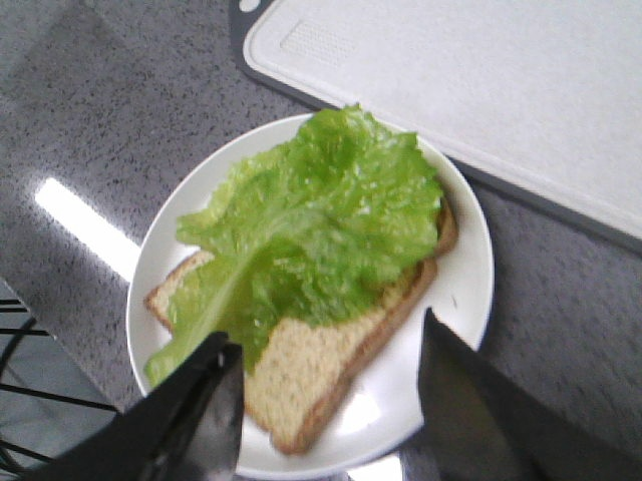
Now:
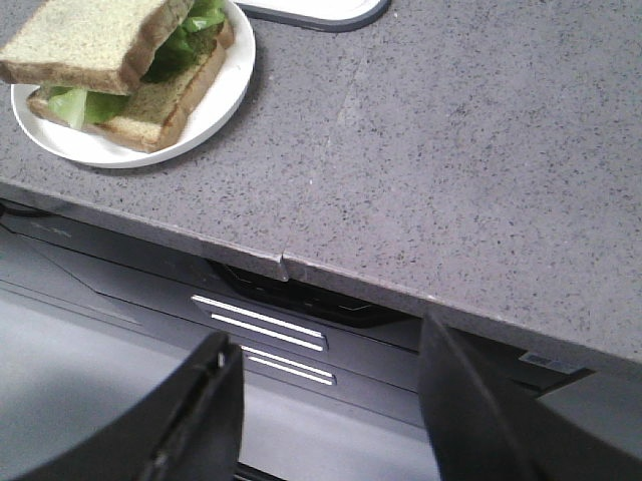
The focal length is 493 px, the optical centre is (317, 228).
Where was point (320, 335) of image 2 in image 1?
out of view
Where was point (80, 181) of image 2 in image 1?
hidden
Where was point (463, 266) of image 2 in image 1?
out of view
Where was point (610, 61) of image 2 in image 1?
out of view
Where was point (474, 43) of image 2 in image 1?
out of view
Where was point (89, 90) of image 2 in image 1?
hidden
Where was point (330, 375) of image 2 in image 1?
out of view
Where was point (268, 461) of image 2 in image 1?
out of view
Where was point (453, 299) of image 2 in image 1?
out of view
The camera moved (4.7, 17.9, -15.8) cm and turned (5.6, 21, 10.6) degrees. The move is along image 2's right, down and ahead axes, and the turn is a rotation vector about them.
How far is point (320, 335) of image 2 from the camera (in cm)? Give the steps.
Match in image 1: out of view, so can't triangulate
Depth ≈ 54.7 cm
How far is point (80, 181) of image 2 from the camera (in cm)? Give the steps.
Match in image 1: hidden, so can't triangulate
Depth ≈ 35.0 cm
